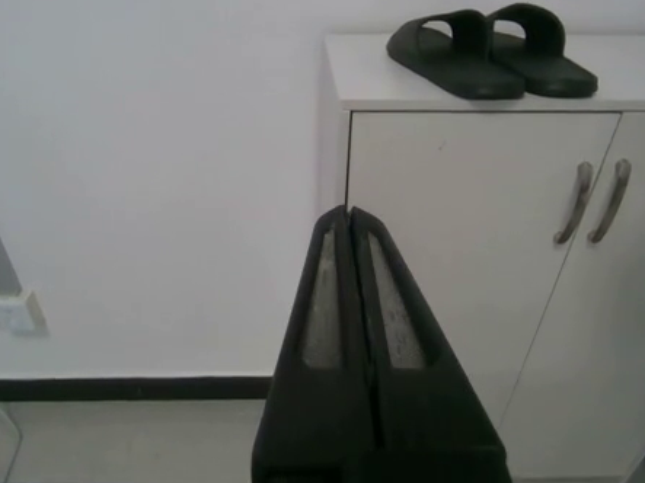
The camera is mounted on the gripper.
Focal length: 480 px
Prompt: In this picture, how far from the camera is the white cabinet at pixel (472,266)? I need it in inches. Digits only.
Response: 17.0

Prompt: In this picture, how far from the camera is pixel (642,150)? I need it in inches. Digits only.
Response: 15.1

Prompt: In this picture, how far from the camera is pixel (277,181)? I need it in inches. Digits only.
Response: 24.7

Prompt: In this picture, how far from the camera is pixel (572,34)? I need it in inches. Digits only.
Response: 22.2

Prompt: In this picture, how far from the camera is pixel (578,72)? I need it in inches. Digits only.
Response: 14.5

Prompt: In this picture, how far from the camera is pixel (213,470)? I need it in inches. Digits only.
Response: 29.8

